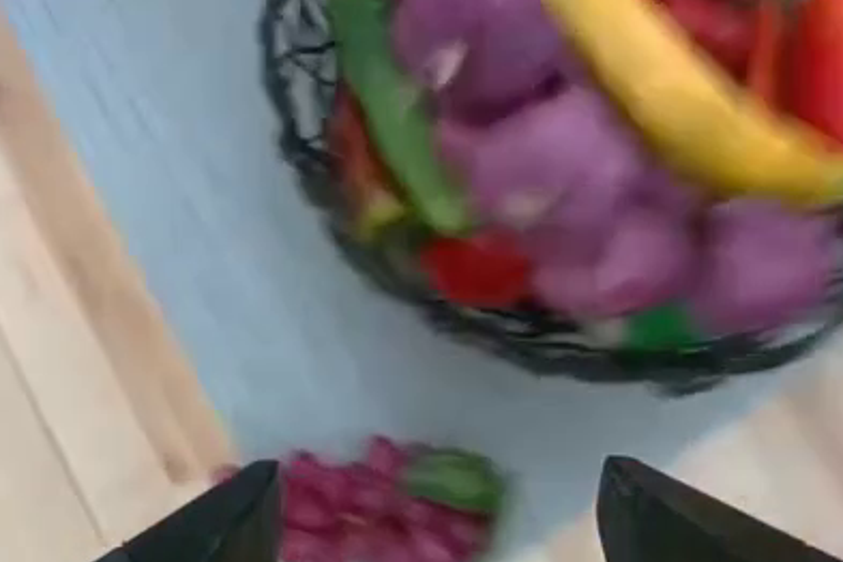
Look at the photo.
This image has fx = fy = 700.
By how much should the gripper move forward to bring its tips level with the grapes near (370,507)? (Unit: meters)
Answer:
0.196 meters from the fingertips.
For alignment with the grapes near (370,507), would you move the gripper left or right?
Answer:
Left!
